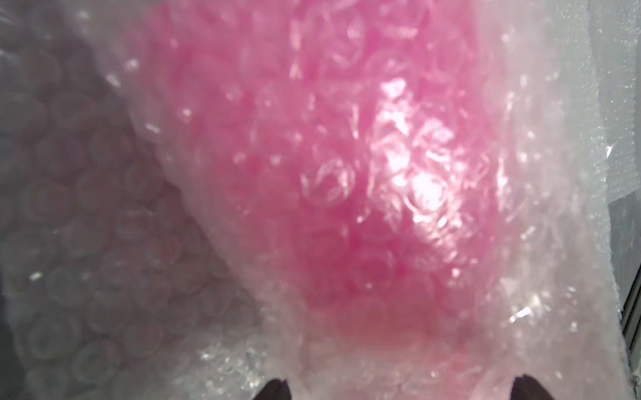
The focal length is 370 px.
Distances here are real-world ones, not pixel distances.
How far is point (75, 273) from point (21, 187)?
0.071 ft

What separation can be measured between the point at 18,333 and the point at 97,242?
23mm

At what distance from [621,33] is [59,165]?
1.692 feet

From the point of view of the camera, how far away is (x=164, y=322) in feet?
0.384

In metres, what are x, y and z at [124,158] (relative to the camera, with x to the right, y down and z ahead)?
(-0.049, -0.011, 0.110)

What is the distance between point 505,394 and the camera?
0.135 metres

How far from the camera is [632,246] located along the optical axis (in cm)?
39.0

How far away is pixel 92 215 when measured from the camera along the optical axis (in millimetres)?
107

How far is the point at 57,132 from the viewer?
0.337ft

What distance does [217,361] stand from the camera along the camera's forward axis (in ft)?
0.409

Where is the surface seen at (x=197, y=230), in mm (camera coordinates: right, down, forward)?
(-34, 8, 120)

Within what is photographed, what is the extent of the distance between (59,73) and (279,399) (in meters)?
0.088

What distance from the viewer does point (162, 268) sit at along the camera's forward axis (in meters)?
0.116

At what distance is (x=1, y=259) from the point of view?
0.099m

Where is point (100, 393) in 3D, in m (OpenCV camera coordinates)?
(-0.053, 0.045, 0.110)

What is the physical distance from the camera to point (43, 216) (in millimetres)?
102
